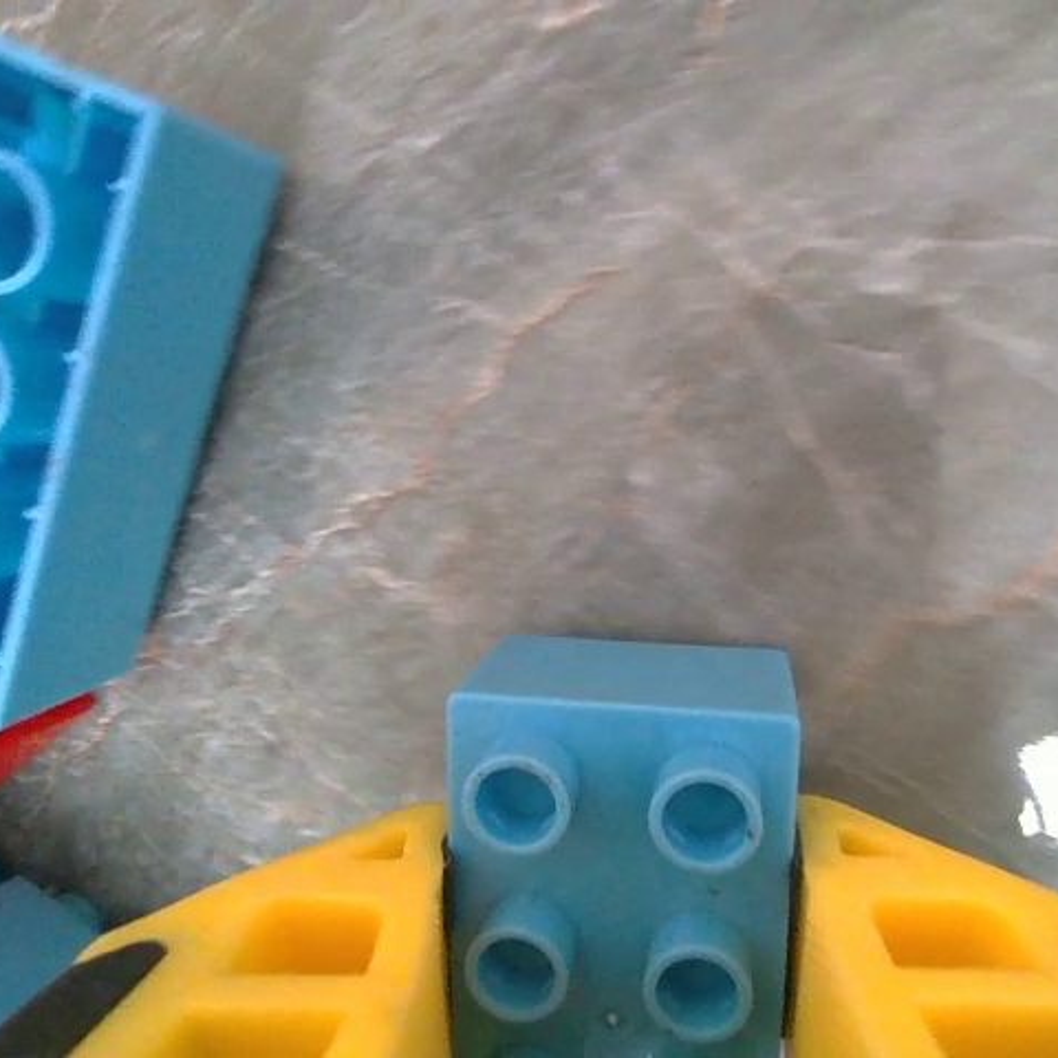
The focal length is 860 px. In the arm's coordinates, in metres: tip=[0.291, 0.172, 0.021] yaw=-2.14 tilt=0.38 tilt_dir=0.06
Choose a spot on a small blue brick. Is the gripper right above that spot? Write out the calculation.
Small blue brick: pixel (624, 827)
Going straight down, the gripper lands at: (632, 845)
Error right in the picture ≈ 0.002 m
Error up in the picture ≈ 0.010 m
Picture right, in the arm's axes = (cos(yaw), sin(yaw)) = (cos(-2.14), sin(-2.14)) = (-0.539, -0.842)
Picture up, in the arm's axes = (-sin(yaw), cos(yaw)) = (0.842, -0.539)
Move = error right × picture right + error up × picture up = 0.002 × (-0.539, -0.842) + 0.010 × (0.842, -0.539) = (0.007, -0.007) m
Goal = tip + move = (0.291, 0.172) + (0.007, -0.007) = (0.298, 0.165) m
Distance to move = √(0.007² + (-0.007)²) = 0.010 m
Lined up (within 0.02 m)? 0.010 < 0.02, so yes
